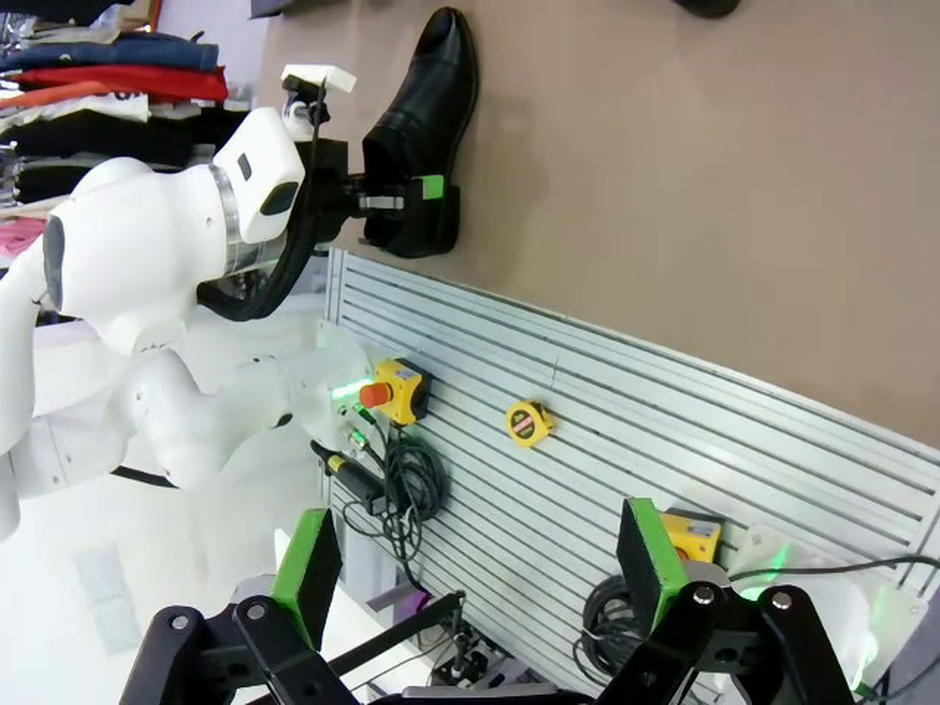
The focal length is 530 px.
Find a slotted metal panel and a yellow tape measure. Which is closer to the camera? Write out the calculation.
Slotted metal panel: pixel (617, 413), depth ≈ 61.7 cm
Yellow tape measure: pixel (528, 423), depth ≈ 68.8 cm
Depths: 61.7 < 68.8
Answer: slotted metal panel
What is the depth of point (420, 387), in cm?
82.4
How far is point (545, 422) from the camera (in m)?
0.673
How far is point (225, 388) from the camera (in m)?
0.745
